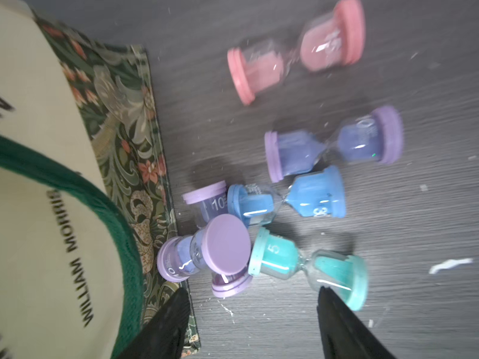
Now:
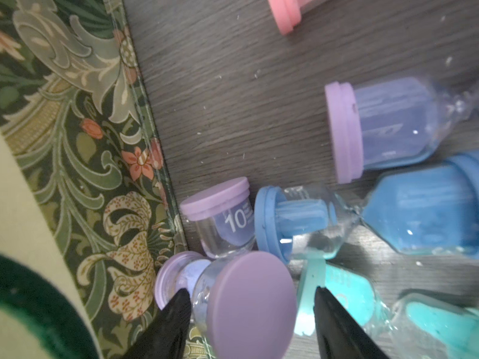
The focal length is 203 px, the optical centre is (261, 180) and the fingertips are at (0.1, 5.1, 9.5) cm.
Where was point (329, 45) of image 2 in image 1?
[271, 111]
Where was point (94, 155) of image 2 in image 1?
[126, 162]
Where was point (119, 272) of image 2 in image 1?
[136, 238]
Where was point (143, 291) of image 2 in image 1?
[147, 258]
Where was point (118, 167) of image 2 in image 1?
[136, 172]
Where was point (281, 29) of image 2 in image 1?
[243, 102]
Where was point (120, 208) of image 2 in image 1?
[138, 198]
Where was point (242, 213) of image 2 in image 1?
[222, 200]
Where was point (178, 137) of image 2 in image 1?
[179, 155]
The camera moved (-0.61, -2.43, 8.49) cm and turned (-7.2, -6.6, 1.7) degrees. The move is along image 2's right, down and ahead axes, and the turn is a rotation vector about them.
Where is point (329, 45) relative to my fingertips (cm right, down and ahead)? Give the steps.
Same point in image 1: (271, 111)
Lens distortion: small
Corrected for the turn = (271, 111) rotated by (7.2, 6.6, -1.7) degrees = (293, 79)
Shift in x = 293 − 329 = -36 px
Pixels from centre = 293 − 261 = 32 px
Depth = (focal length × move right − pixels from centre × move ahead) / shift = (203 × (-0.61) − 32 × 8.49) / (-36) = (-123.83 − 271.68) / (-36) = -395.51 / (-36) = 11.0 cm
Right of the camera ≈ 3.7 cm
Down from the camera ≈ -6.9 cm
Offset = (right, down, depth) − fingertips = (3.7, -6.9, 11.0) − (0.1, 5.1, 9.5) = (3.6, -12.0, 1.5) cm
Would closing now pinch that exact spot? no
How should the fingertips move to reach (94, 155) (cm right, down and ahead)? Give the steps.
Same point in image 1: (126, 162)
Lens distortion: small
Corrected for the turn = (126, 162) rotated by (7.2, 6.6, -1.7) degrees = (155, 141)
Shift in x = 155 − 94 = 61 px
Pixels from centre = 155 − 261 = -106 px
Depth = (focal length × move right − pixels from centre × move ahead) / shift = (203 × (-0.61) − (-106) × 8.49) / 61 = (-123.83 − (-899.94)) / 61 = 776.11 / 61 = 12.7 cm
Right of the camera = (x − centre x) × depth / focal length = (94 − 261) × 12.7 / 203 = -10.4 cm
Down from the camera = (y − centre y) × depth / focal length = (155 − 180) × 12.7 / 203 = -1.6 cm
Offset = (right, down, depth) − fingertips = (-10.4, -1.6, 12.7) − (0.1, 5.1, 9.5) = (-10.5, -6.7, 3.2) cm
Would closing now pinch that exact spot? no
